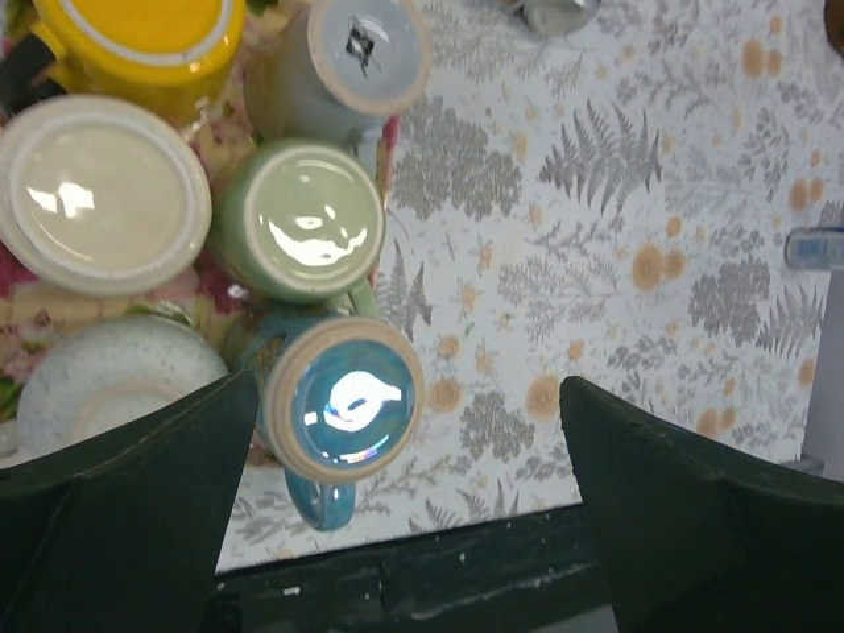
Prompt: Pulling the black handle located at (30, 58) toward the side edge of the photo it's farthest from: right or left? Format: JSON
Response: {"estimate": "right"}

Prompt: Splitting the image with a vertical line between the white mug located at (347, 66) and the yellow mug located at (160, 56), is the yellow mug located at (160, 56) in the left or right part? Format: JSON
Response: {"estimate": "left"}

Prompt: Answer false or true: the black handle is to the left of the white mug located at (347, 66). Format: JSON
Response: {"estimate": "true"}

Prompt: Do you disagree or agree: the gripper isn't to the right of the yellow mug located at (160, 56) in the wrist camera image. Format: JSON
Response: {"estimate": "disagree"}

